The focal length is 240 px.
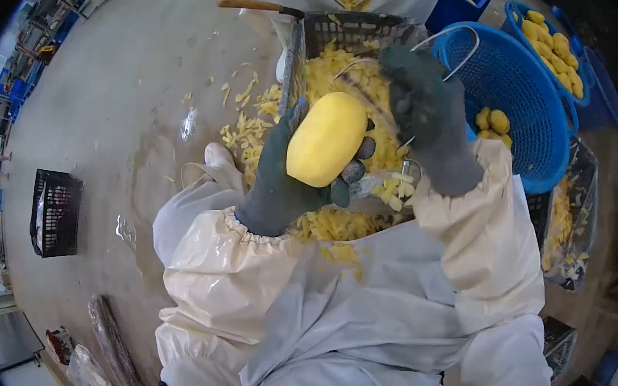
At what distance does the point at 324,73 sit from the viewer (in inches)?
25.33

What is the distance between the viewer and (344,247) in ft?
1.864

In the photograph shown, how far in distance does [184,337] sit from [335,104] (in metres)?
0.303

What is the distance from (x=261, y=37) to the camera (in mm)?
817

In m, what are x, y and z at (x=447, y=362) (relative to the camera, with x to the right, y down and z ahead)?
(0.247, 0.298, 0.281)

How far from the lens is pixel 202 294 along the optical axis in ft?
0.751

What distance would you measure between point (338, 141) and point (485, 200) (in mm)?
142

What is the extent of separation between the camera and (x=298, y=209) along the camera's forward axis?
0.833 feet

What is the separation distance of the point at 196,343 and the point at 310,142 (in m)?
0.257

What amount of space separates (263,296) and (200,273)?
82 millimetres

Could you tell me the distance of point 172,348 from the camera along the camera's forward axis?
20.1 centimetres

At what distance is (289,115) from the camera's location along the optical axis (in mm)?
227

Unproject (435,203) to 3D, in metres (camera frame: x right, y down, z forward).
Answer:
(0.131, 0.009, 0.219)

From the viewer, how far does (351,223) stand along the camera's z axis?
2.265 feet

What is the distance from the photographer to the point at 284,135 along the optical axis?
0.229 metres

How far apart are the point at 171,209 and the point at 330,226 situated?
478mm

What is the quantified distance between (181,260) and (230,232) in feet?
0.256

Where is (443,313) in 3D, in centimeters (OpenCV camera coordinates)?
(20.6, 18.1, 28.3)
